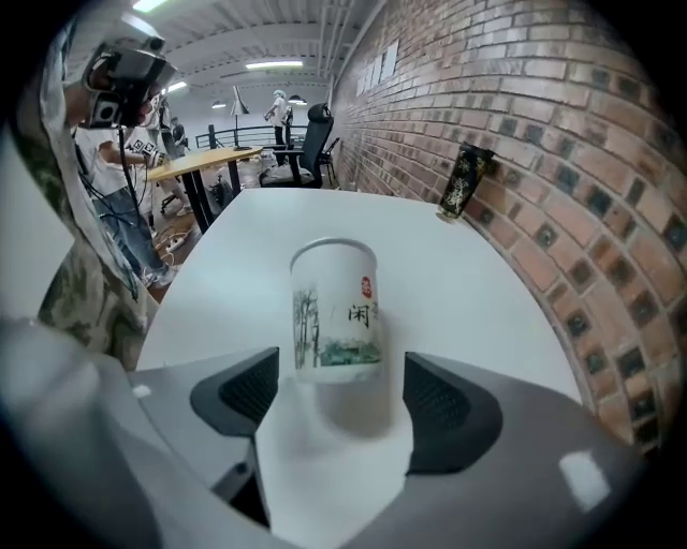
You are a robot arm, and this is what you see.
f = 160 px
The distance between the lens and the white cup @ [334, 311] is 0.09 meters.
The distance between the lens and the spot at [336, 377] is 0.09 meters.
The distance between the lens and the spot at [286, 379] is 0.11 meters.
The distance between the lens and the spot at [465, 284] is 0.21 meters.
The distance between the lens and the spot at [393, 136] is 0.76 meters.
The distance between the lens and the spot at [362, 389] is 0.11 meters.
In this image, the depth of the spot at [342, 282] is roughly 0.09 meters.
